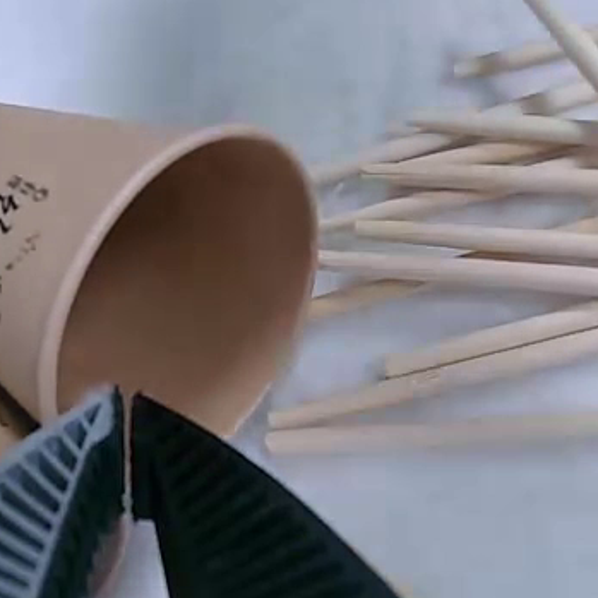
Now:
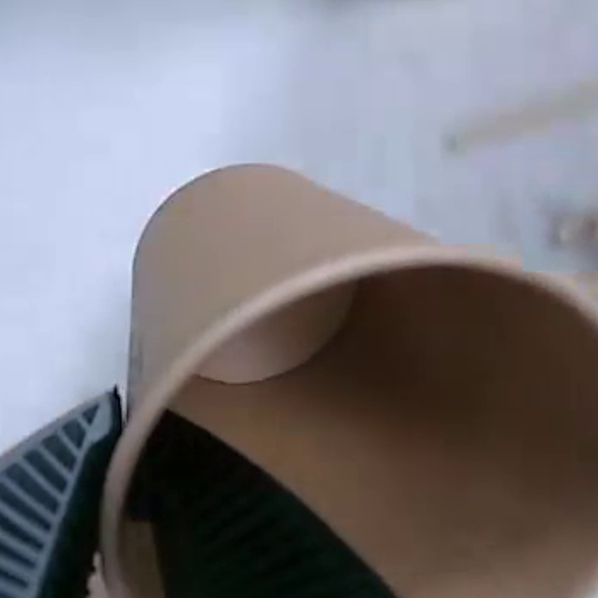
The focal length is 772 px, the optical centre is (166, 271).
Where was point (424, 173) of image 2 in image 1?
[330, 11]
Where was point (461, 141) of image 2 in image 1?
out of view
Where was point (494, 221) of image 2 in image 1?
[392, 59]
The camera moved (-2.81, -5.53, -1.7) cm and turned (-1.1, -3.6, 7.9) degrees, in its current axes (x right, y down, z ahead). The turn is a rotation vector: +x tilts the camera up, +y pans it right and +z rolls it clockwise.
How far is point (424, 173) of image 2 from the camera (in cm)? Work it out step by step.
In image 1: (330, 11)
Lens distortion: small
Corrected for the turn = (330, 11) rotated by (1.1, 3.6, -7.9) degrees = (343, -33)
Shift in y = -33 - 173 = -206 px
Pixels from centre = -33 - 271 = -304 px
Depth = (focal length * move down - pixels from centre * move ahead) / shift = (772 * (-5.53) - (-304) * (-1.7)) / (-206) = (-4269.16 - 516.8) / (-206) = -4785.96 / (-206) = 23.2 cm
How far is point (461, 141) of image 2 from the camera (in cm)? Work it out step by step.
In image 1: out of view, so can't triangulate
Depth by eye: about 23.1 cm
